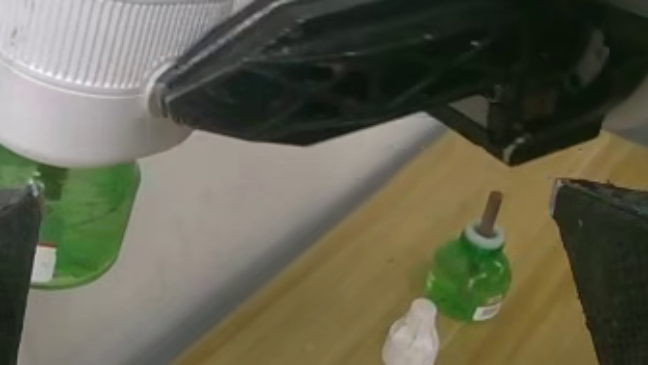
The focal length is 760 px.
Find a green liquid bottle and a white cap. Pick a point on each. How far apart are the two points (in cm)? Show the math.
Green liquid bottle: pixel (58, 219), depth ≈ 16.9 cm
White cap: pixel (411, 342), depth ≈ 37.4 cm
Difference in the image plane ≈ 14.9 cm
Depth difference = 37.4 - 16.9 = 20.5 cm
Total distance = sqrt(difference in the image plane^2 + depth difference^2) = sqrt(14.9^2 + 20.5^2) = 25.3 cm
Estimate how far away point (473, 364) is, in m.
0.388
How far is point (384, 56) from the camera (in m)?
0.134
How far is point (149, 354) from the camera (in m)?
0.382
